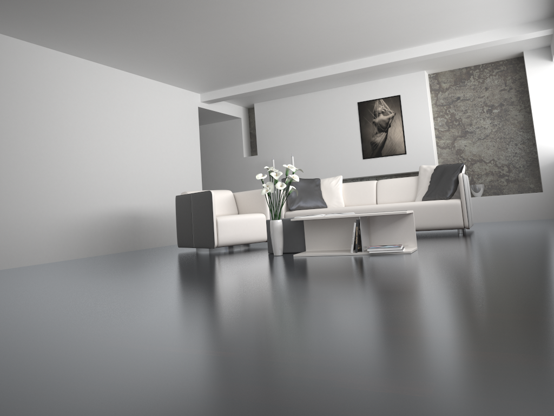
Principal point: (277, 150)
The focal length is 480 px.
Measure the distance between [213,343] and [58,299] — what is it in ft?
4.95

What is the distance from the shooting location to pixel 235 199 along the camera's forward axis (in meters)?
5.96

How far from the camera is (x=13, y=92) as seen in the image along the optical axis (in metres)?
5.20

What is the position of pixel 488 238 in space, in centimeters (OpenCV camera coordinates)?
(195, 81, 439)

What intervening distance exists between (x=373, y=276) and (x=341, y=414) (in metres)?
1.74

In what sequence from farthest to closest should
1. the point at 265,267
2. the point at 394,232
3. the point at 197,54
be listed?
the point at 197,54, the point at 394,232, the point at 265,267

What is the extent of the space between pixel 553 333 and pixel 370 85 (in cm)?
716

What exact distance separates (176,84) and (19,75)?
8.67 feet

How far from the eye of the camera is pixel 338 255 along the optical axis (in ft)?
12.5

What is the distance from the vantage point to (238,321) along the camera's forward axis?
1730mm

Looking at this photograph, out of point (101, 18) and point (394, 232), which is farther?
point (101, 18)

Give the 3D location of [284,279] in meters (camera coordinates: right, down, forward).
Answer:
(0.04, 0.73, 2.70)

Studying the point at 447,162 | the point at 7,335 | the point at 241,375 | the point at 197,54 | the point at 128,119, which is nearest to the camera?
the point at 241,375

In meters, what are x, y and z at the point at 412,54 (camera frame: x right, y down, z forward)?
(1.88, -1.33, 6.61)

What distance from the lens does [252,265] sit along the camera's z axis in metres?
3.55

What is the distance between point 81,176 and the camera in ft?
19.2

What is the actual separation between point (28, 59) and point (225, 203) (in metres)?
2.80

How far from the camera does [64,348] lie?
1.52 metres

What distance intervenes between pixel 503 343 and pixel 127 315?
4.72ft

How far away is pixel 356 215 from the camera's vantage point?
3.79 m

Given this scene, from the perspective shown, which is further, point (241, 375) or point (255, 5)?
point (255, 5)

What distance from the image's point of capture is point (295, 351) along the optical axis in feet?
4.29

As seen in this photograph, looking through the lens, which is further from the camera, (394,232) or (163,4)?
(163,4)
